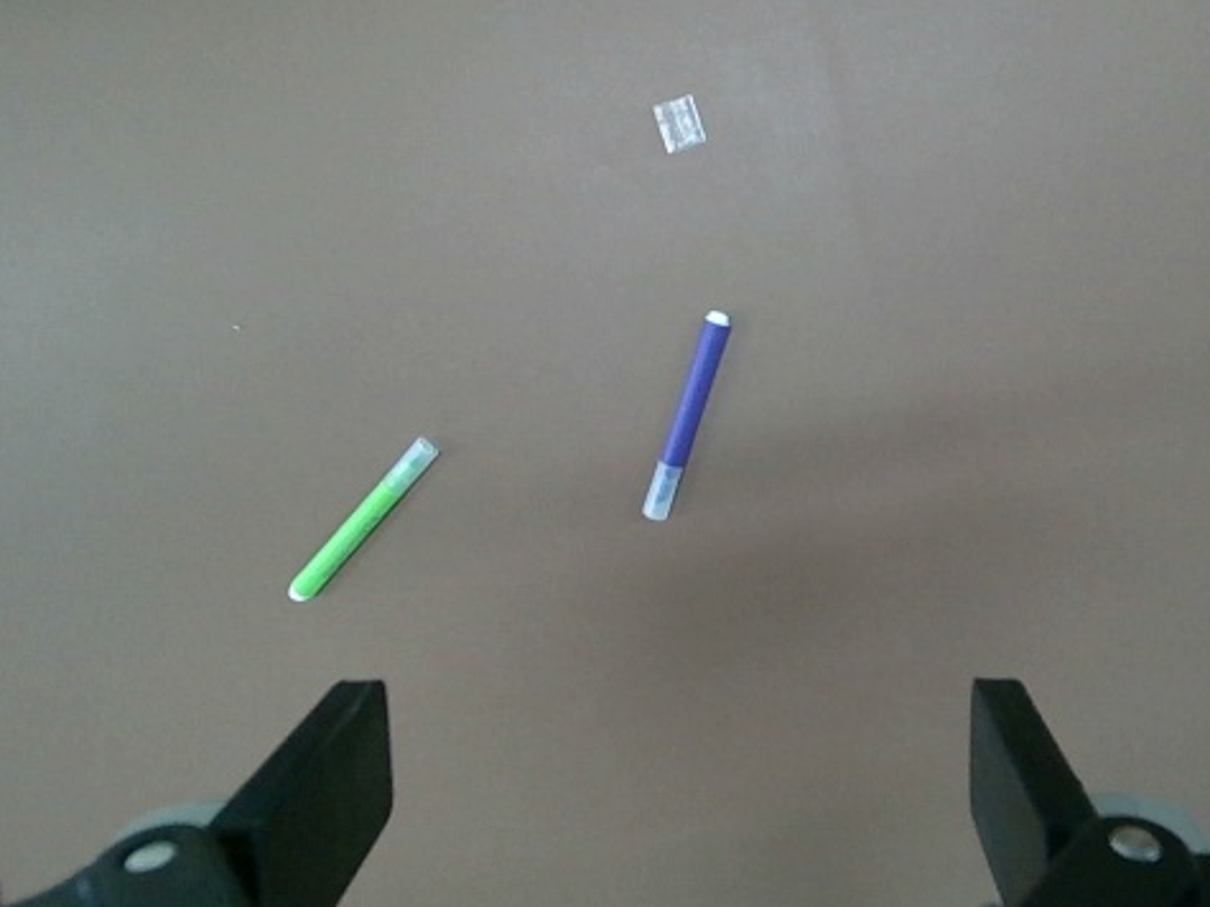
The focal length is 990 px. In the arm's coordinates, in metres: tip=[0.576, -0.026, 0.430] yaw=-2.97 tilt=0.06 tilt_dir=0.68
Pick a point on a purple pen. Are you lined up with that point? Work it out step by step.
Purple pen: pixel (717, 329)
Spot straight below the gripper: (768, 345)
Error right in the image ≈ -0.032 m
Error up in the image ≈ 0.011 m
Image right, in the arm's axes = (cos(yaw), sin(yaw)) = (cos(-2.97), sin(-2.97)) = (-0.985, -0.171)
Image up, in the arm's axes = (-sin(yaw), cos(yaw)) = (0.171, -0.985)
Move = error right × image right + error up × image up = -0.032 × (-0.985, -0.171) + 0.011 × (0.171, -0.985) = (0.033, -0.005) m
Target = tip + move = (0.576, -0.026) + (0.033, -0.005) = (0.609, -0.031) m
Distance to move = √(0.033² + (-0.005)²) = 0.033 m
Lined up (within 0.02 m)? 0.033 ≥ 0.02, so no
